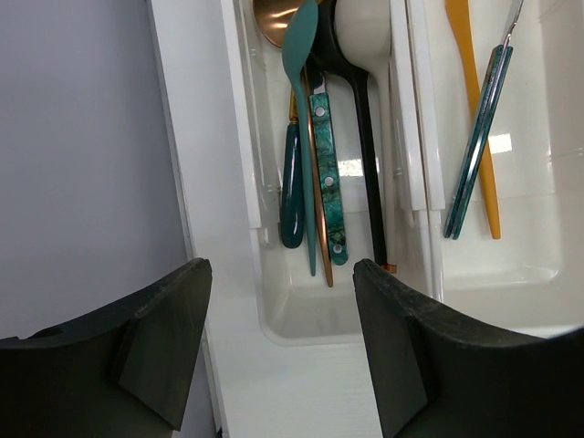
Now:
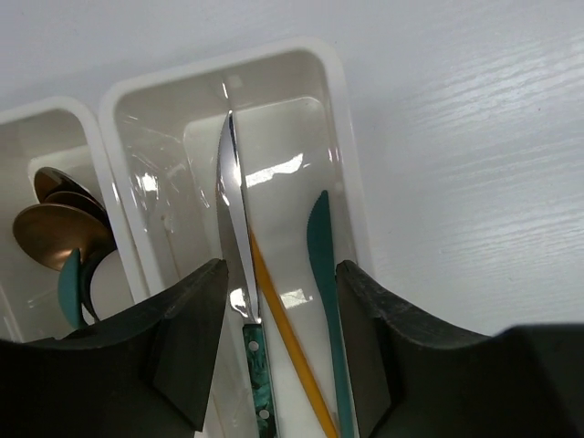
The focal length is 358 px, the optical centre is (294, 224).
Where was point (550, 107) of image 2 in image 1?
out of view
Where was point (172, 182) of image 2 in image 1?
out of view
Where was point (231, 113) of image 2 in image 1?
out of view
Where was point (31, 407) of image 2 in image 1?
on the gripper
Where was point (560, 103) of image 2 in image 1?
out of view
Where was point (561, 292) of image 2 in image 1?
out of view
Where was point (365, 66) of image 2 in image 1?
out of view
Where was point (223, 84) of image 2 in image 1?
out of view
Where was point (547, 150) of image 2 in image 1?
out of view
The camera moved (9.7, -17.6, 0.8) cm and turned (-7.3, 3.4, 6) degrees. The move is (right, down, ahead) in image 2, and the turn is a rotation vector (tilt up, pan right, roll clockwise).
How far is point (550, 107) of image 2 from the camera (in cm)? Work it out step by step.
Match in image 1: out of view, so can't triangulate
Depth ≈ 17.9 cm
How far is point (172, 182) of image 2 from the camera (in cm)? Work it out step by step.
Match in image 1: out of view, so can't triangulate
Depth ≈ 18.0 cm
